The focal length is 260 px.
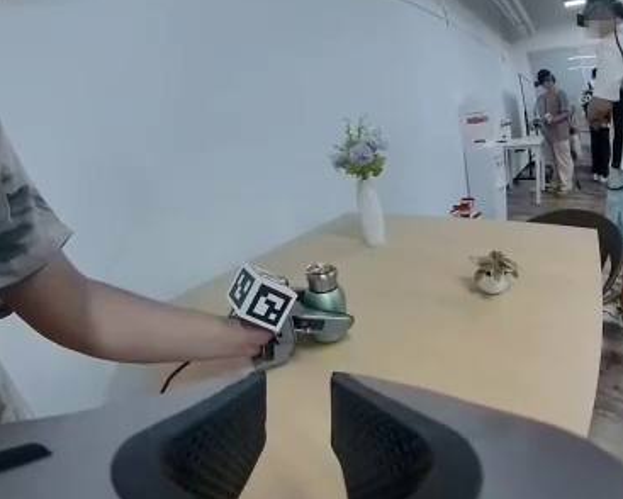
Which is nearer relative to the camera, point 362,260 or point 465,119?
point 362,260

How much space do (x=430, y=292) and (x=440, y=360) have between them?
19.6cm

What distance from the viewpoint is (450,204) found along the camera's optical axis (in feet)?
7.199

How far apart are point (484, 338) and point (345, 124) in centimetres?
125.2

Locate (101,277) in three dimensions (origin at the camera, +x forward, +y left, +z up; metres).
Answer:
(0.733, 0.732, -0.096)

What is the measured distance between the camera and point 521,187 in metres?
3.471

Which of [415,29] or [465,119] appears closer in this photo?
[415,29]

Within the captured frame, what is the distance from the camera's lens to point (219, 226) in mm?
973

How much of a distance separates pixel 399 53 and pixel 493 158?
4.444 ft

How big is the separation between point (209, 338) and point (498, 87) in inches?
189.58

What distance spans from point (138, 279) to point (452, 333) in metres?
0.962

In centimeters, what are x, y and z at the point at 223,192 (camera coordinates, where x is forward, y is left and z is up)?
(96.7, 34.7, 22.6)

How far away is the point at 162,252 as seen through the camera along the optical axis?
2.798 feet

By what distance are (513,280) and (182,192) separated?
1.033 metres

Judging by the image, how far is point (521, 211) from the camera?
2.727 m

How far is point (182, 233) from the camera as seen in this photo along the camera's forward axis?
89.0cm

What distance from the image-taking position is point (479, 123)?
83.10 inches

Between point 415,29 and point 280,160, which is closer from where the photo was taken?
point 280,160

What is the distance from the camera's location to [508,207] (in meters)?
2.932

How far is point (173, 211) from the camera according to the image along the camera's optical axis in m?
0.864

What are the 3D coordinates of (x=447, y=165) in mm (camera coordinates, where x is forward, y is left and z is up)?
(2082, -1205, 744)

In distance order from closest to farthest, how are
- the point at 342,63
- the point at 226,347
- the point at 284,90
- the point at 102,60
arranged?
the point at 226,347 < the point at 102,60 < the point at 284,90 < the point at 342,63

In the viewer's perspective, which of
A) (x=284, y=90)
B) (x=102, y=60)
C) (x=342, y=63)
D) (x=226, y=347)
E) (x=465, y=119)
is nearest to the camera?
(x=226, y=347)
